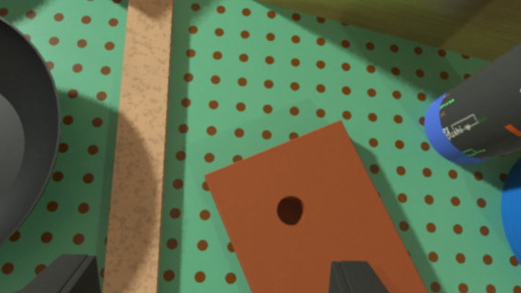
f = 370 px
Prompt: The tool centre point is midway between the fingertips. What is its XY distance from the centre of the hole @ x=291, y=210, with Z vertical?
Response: around 4.6 cm

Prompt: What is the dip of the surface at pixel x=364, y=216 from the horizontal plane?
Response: around 0°

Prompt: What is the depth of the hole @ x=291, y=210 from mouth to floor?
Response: around 1.2 cm

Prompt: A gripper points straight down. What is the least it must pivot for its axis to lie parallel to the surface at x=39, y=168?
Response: around 48°

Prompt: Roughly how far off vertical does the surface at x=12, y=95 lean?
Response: around 54°

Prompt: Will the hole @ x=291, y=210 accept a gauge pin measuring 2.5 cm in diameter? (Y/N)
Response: N

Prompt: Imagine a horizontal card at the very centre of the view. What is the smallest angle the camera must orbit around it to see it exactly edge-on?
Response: around 73°

